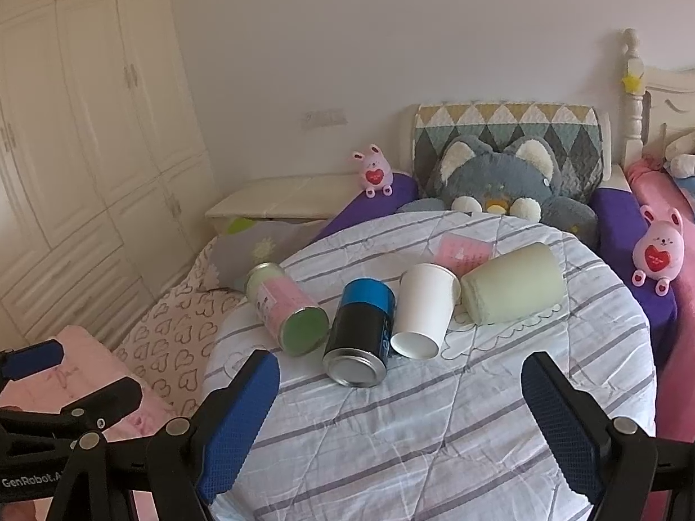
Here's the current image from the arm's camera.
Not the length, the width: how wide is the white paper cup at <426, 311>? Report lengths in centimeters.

6.1 cm.

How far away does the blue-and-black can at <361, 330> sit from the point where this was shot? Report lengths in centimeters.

33.9 cm.

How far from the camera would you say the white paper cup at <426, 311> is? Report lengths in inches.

14.1 in.

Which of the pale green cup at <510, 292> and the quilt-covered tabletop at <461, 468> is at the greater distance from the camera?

The pale green cup.

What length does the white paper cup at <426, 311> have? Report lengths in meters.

0.106 m.

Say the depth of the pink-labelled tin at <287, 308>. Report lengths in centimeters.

37.8 cm.

